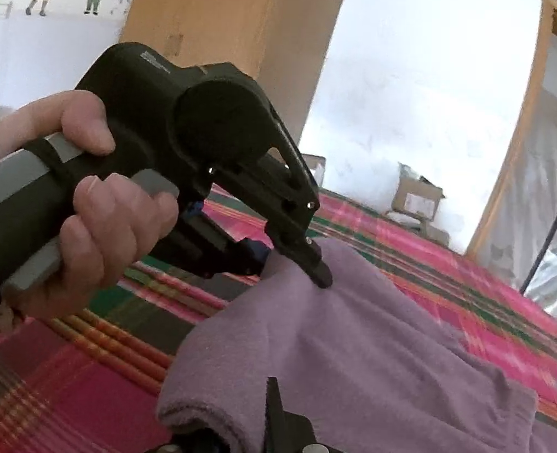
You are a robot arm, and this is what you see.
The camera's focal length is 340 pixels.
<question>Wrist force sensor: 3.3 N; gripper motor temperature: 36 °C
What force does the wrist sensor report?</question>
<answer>3.3 N</answer>
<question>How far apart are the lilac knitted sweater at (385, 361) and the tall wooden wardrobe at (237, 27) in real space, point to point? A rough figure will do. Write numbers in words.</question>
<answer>One hundred twenty-eight centimetres</answer>
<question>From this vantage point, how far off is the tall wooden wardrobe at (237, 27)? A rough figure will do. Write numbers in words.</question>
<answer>One hundred eleven centimetres</answer>
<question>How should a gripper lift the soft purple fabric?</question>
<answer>Pinch a fold and lift gently</answer>
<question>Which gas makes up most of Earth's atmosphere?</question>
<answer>Nitrogen makes up most of Earth's atmosphere.</answer>
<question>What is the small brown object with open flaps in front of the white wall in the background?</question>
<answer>It is a cardboard box.</answer>
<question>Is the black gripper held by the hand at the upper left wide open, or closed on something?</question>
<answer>It is closed on a fold of the purple fabric.</answer>
